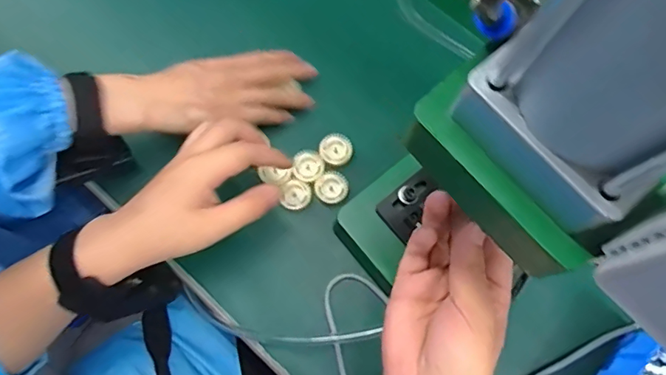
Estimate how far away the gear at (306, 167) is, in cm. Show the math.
Endpoints: (292, 166), (325, 166)
Real span ≈ 3.2 cm
Apparent span = 325 - 292 = 33 px
Focal length ≈ 480 px
Distance = focal length × real span / apparent span = 480 × 3.2 / 33 = 46.5 cm
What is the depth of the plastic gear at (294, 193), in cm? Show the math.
Endpoints: (281, 198), (312, 198)
Real span ≈ 2.9 cm
Apparent span = 312 - 281 = 31 px
Distance = focal length × real span / apparent span = 480 × 2.9 / 31 = 44.9 cm
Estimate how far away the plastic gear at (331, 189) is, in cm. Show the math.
Endpoints: (313, 187), (349, 187)
Real span ≈ 3.4 cm
Apparent span = 349 - 313 = 36 px
Distance = focal length × real span / apparent span = 480 × 3.4 / 36 = 45.3 cm
